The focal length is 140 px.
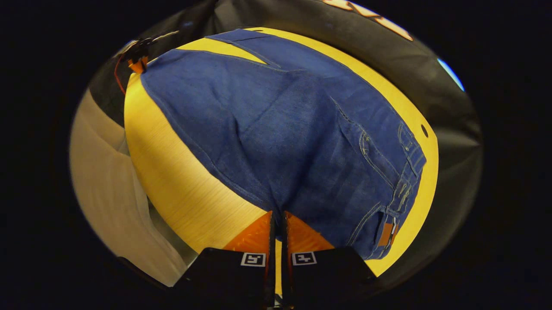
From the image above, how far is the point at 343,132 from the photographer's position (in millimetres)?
180

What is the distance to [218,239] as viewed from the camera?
0.479 feet

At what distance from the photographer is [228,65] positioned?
0.206m

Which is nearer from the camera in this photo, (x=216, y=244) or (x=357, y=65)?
(x=216, y=244)

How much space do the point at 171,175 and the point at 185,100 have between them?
0.491 feet

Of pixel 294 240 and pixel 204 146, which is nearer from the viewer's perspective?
pixel 294 240

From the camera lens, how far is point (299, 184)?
0.529 ft

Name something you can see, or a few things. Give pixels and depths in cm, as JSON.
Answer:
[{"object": "tabletop", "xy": [172, 172], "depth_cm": 16.2}, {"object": "jeans", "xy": [293, 129], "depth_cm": 17.0}]

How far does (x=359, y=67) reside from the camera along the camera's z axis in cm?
26.3

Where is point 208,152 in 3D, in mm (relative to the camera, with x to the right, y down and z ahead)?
(-92, -9, 168)

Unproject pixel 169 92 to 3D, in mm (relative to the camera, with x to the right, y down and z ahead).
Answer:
(-224, -157, 190)

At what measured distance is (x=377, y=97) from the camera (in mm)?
214

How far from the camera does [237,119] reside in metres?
0.178

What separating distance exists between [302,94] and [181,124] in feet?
0.640

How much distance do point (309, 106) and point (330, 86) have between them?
89mm

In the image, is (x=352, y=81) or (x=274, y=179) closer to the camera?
(x=274, y=179)

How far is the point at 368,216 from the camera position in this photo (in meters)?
0.149

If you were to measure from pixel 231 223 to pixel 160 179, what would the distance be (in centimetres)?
14.5
